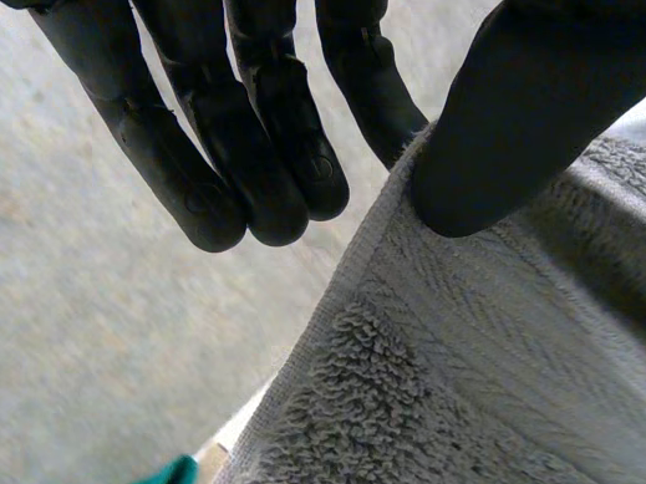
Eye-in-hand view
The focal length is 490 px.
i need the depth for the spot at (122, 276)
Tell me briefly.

The range from the camera to the spot at (122, 276) is 66 centimeters.

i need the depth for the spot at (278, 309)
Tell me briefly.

The range from the camera to the spot at (278, 309) is 76 centimeters.

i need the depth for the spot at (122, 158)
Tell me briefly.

The range from the camera to the spot at (122, 158) is 65 centimeters.

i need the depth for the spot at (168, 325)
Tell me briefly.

The range from the camera to the spot at (168, 325) is 69 centimeters.

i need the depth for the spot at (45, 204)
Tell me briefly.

The range from the camera to the spot at (45, 204) is 61 centimeters.

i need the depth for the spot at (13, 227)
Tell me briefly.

The range from the camera to the spot at (13, 227) is 60 centimeters.

